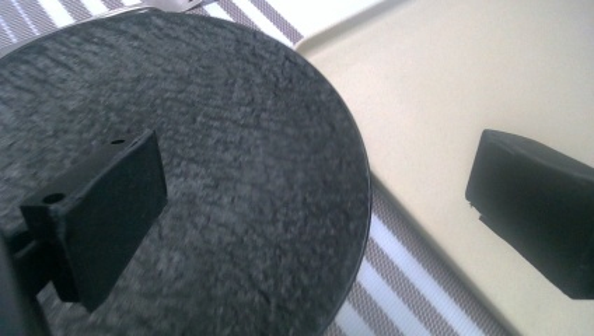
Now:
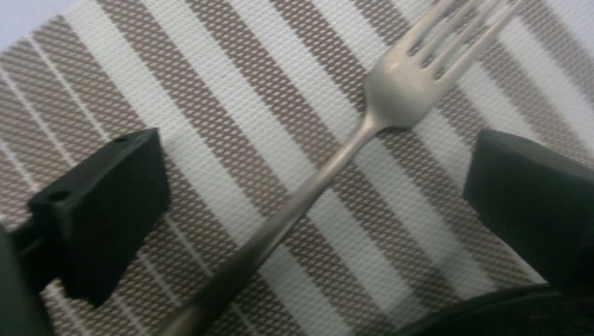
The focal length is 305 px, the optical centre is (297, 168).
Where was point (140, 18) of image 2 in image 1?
out of view
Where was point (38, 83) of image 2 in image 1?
out of view
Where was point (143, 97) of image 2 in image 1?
out of view
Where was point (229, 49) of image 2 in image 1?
out of view
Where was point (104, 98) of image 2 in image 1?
out of view
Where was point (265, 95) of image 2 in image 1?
out of view
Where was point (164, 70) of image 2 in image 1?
out of view
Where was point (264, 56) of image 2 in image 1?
out of view
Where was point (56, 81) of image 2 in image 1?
out of view
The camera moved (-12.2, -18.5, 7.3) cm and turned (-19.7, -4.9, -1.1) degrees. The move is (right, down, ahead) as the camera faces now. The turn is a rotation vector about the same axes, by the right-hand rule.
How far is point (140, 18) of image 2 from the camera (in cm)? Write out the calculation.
In image 1: out of view, so can't triangulate
Depth by eye ≈ 9.9 cm
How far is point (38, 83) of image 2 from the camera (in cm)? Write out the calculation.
In image 1: out of view, so can't triangulate
Depth by eye ≈ 9.5 cm
